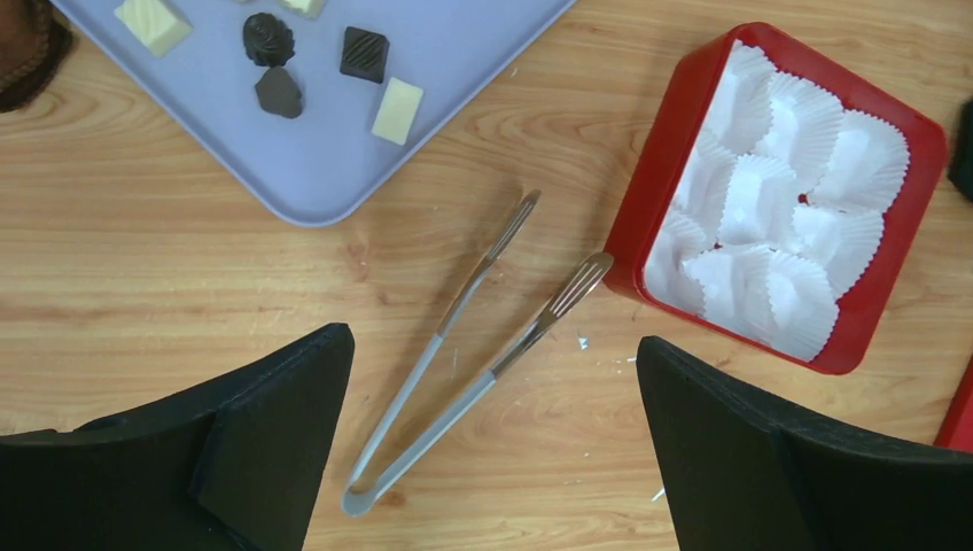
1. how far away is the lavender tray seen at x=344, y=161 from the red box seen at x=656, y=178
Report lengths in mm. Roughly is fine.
199
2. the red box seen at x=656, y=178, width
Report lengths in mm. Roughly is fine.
198
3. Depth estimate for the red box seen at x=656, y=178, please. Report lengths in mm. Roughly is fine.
317
